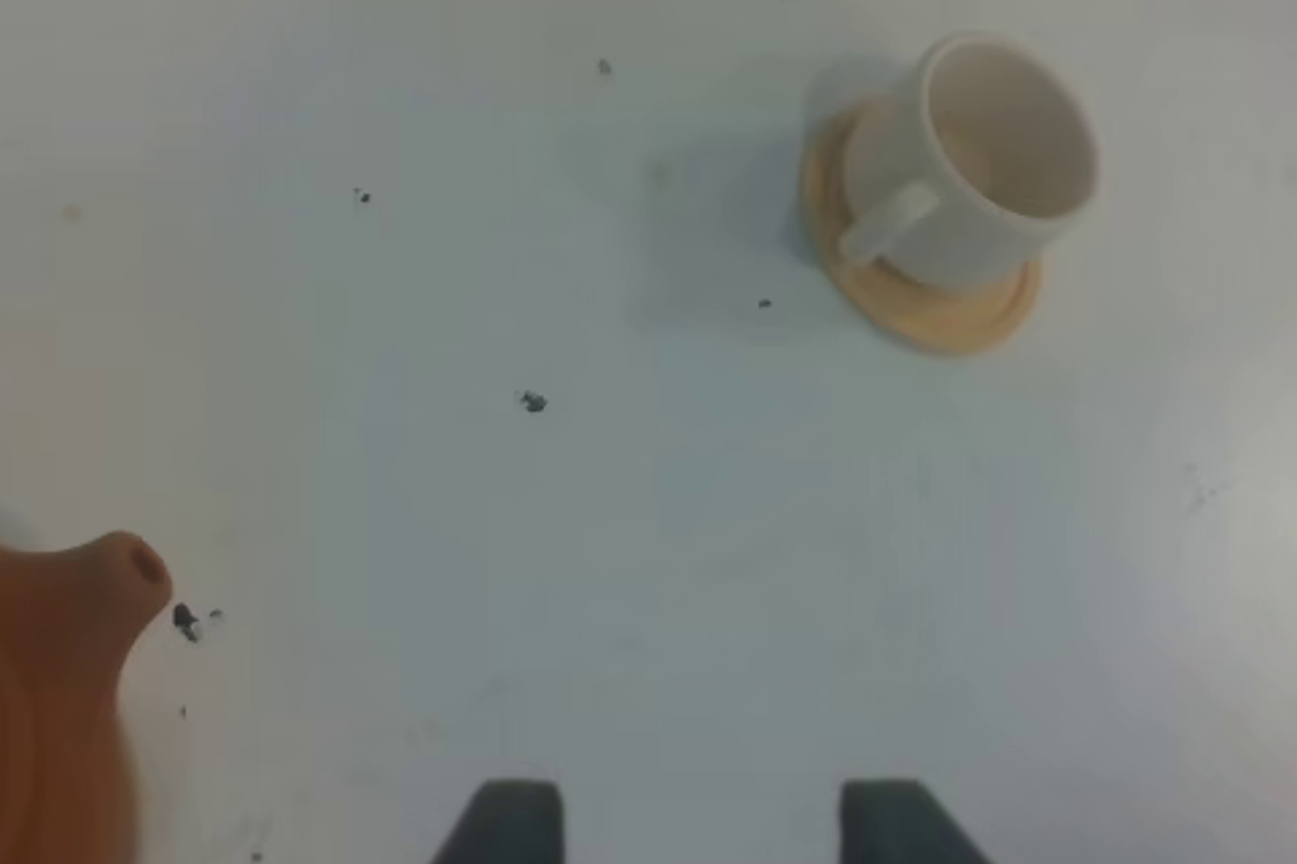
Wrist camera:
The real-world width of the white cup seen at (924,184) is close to 63 millimeters.
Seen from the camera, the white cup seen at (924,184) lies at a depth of 374 millimeters.
